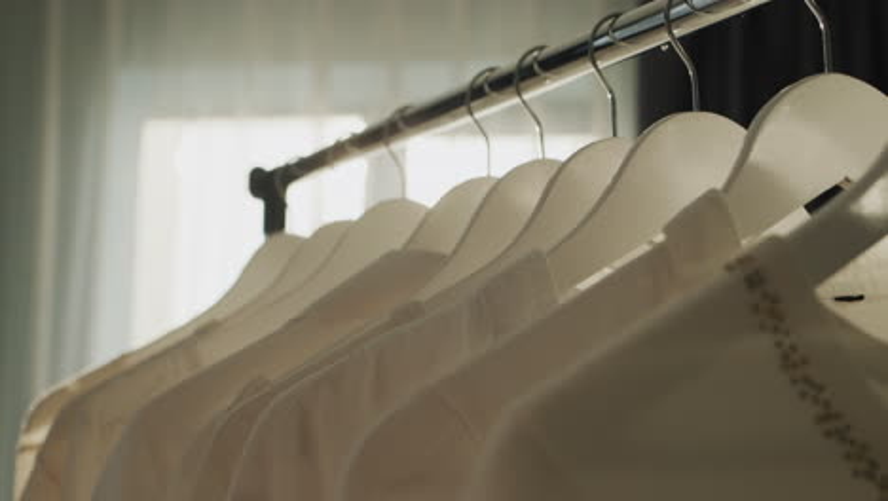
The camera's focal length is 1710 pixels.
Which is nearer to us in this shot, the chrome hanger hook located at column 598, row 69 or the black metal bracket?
chrome hanger hook
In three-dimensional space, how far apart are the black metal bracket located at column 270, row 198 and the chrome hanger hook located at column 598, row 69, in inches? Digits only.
23.7
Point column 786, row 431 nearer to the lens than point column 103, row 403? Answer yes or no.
Yes.
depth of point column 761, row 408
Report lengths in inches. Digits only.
32.7
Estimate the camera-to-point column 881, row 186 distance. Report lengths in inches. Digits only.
33.1
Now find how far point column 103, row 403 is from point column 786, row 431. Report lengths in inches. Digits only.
25.8
